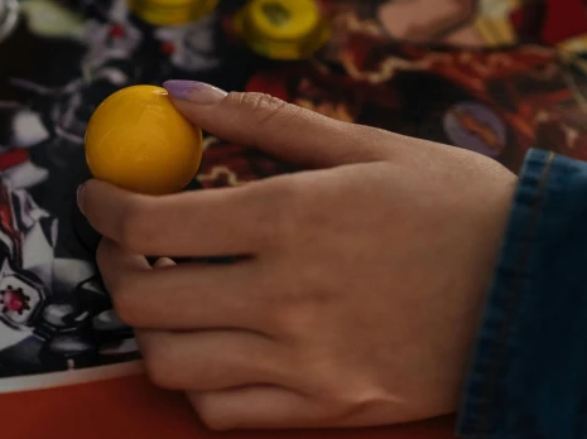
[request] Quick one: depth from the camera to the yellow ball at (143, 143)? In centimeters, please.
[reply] 53.8 centimeters
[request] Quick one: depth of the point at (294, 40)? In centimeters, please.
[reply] 62.3 centimeters
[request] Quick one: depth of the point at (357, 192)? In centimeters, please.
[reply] 51.8 centimeters
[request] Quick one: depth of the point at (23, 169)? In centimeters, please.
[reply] 57.8 centimeters
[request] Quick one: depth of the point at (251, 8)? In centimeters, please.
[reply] 63.3 centimeters
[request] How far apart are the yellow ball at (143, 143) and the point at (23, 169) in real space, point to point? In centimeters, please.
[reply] 5.9 centimeters
